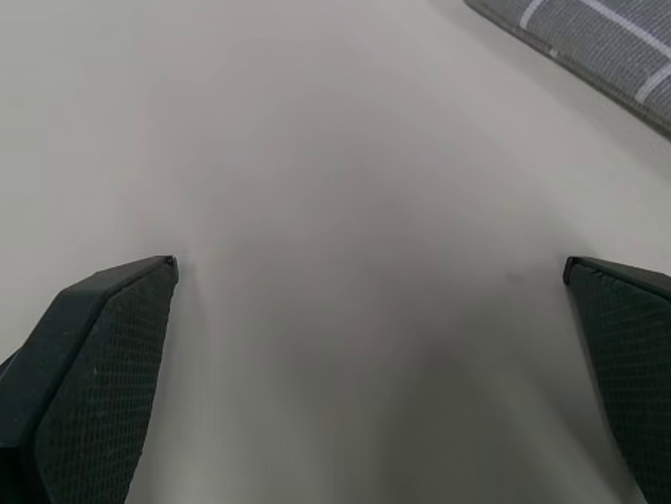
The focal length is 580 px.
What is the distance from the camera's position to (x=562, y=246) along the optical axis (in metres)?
0.108

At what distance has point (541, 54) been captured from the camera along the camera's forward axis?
13.2 centimetres

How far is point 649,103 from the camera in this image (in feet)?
0.374

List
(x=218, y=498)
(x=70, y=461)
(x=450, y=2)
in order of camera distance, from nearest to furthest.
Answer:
(x=70, y=461) → (x=218, y=498) → (x=450, y=2)

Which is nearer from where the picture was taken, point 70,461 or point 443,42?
point 70,461

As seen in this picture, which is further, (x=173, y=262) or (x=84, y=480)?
(x=173, y=262)

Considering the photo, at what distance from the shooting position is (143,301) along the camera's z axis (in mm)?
83

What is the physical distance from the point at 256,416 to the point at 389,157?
0.187 ft

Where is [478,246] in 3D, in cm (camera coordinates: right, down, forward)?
(2.7, -0.1, 10.8)

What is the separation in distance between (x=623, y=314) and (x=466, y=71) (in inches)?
2.70

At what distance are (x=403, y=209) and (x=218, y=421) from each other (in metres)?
0.051

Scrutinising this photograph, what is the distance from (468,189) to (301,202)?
33 mm

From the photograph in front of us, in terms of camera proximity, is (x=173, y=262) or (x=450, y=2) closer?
(x=173, y=262)

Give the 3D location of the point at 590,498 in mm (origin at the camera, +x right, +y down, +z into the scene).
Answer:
(38, 37, 88)

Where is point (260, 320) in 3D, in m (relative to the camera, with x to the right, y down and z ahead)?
(-0.013, 0.012, 0.102)

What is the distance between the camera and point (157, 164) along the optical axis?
116 millimetres

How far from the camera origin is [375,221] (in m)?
0.110

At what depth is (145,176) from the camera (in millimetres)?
115

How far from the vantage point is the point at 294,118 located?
12.2cm

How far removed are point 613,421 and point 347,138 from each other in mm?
71

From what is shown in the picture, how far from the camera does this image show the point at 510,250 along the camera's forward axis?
10.8 cm

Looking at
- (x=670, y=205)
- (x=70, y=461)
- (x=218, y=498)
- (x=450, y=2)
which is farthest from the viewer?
(x=450, y=2)
